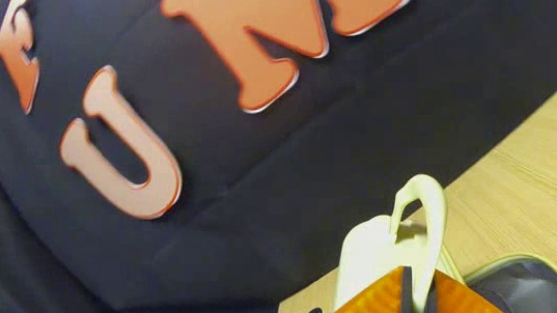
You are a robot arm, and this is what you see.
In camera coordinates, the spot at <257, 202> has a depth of 495 mm.
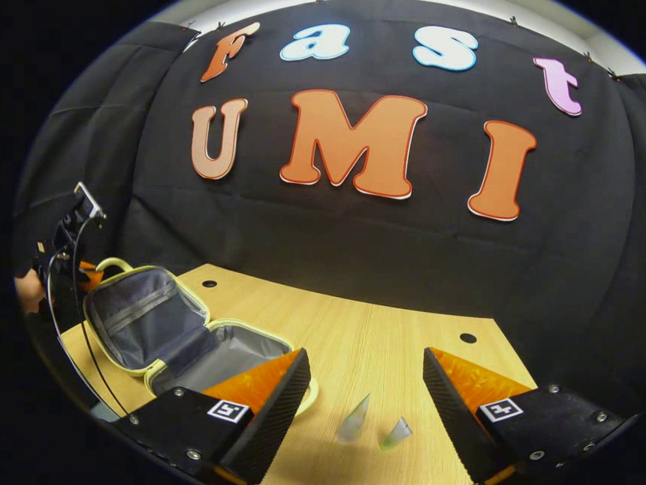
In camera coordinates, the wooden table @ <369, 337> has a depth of 585 mm.
